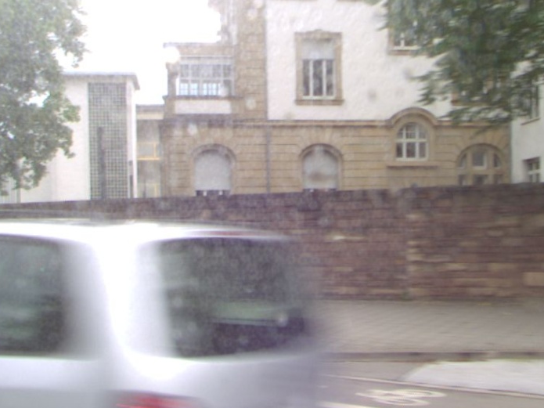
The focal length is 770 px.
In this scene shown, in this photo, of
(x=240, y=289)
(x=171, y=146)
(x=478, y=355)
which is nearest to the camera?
(x=240, y=289)

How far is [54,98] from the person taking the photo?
29790 millimetres

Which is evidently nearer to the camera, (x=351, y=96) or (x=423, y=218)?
(x=423, y=218)

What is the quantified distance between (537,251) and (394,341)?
1244 centimetres

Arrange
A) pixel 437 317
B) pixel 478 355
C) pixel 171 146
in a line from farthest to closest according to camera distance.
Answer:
pixel 171 146
pixel 437 317
pixel 478 355

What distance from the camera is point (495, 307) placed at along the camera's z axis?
1444 centimetres

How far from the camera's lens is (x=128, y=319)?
9.86 feet

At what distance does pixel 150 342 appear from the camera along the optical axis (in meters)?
3.16

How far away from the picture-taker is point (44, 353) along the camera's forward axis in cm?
381

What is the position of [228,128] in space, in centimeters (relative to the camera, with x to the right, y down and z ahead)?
(-187, -311, 3288)

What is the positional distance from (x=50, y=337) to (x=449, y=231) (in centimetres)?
1247

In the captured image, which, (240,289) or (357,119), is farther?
(357,119)

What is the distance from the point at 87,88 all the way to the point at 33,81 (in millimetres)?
30981

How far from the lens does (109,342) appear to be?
118 inches

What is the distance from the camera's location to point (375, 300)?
11.4 ft

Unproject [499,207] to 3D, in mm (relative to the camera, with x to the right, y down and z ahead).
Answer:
(4464, 72, 15193)

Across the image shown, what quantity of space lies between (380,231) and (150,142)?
4988 centimetres

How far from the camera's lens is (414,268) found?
15738 millimetres

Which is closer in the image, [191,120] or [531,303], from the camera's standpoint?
[531,303]

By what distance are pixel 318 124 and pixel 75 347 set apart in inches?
1169

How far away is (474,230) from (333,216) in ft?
9.64

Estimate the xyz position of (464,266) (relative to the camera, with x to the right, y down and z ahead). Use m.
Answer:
(3.83, 1.21, 15.37)

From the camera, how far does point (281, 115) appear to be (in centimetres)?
3332
